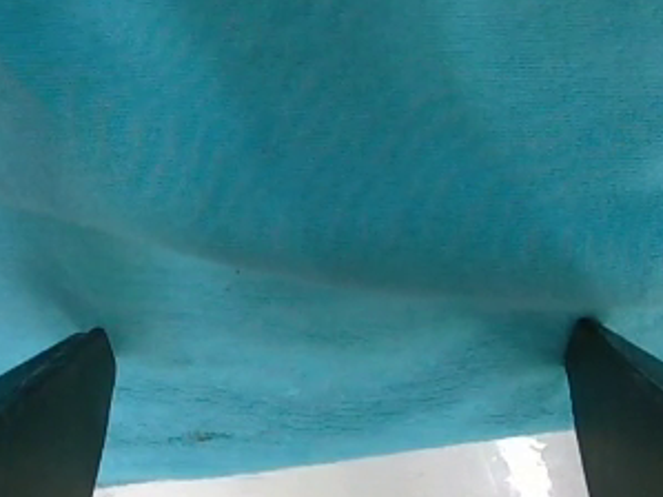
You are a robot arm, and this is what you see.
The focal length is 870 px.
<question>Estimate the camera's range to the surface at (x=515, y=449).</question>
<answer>170 mm</answer>
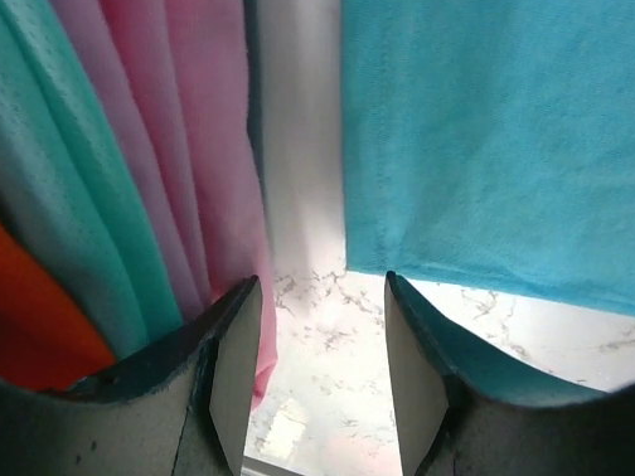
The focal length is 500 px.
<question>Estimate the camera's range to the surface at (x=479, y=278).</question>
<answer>153 mm</answer>
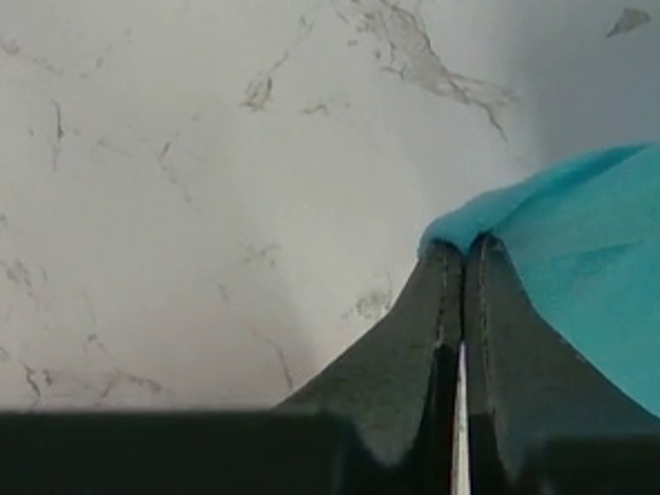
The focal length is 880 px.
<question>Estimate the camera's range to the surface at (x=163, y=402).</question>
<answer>308 mm</answer>
